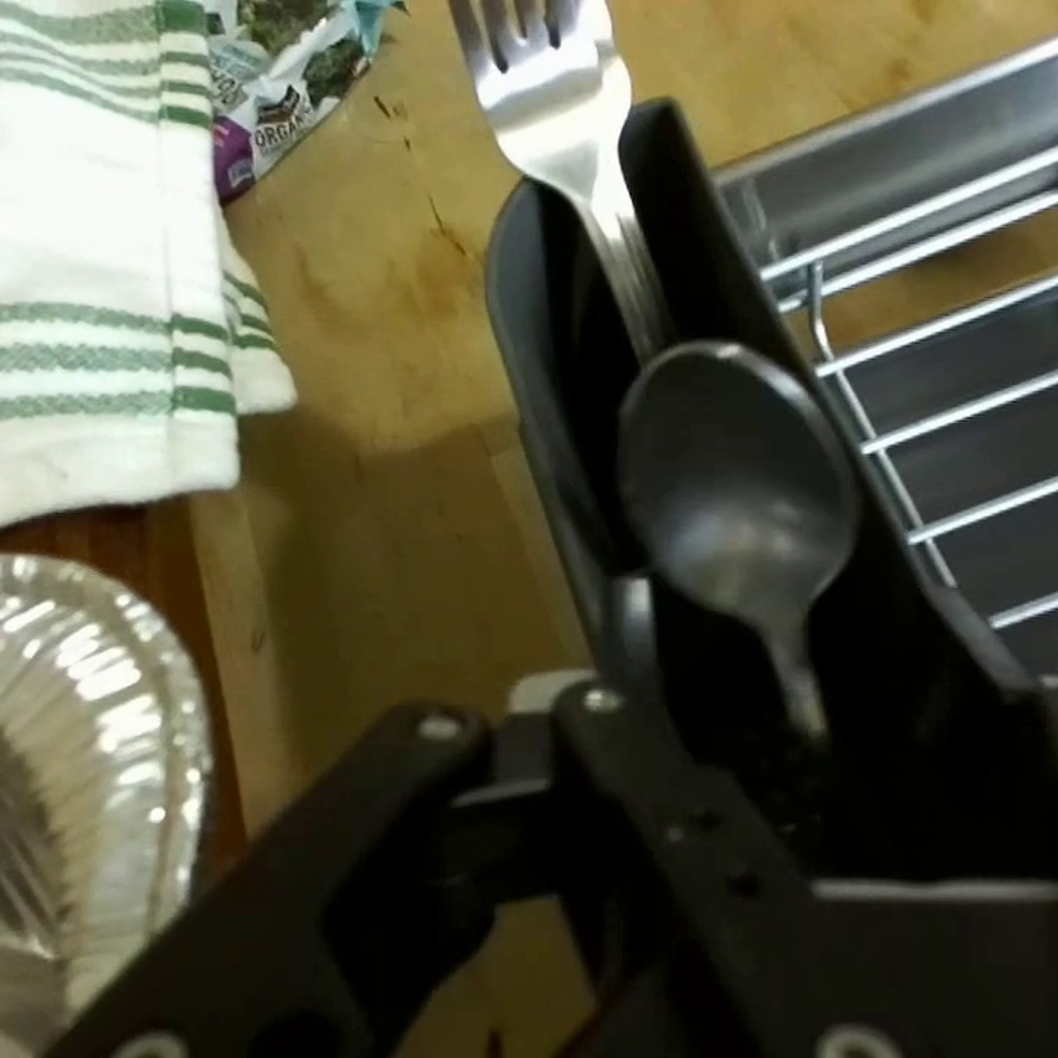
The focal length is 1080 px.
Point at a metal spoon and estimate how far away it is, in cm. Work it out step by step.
Position in the image: (739, 494)
Opposite edges: (688, 595), (844, 457)
Span in the image = sqrt((844 - 688)^2 + (595 - 457)^2) = 208 px
Real span: about 3.6 cm
Distance = focal length * real span / span in the image = 1080 * 3.6 / 208 = 18.7 cm
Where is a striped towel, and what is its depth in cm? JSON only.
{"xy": [8, 362], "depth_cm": 23.3}
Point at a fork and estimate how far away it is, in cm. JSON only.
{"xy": [550, 75], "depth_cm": 22.0}
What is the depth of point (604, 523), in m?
0.210
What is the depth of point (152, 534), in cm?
23.7
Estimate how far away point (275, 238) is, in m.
0.476
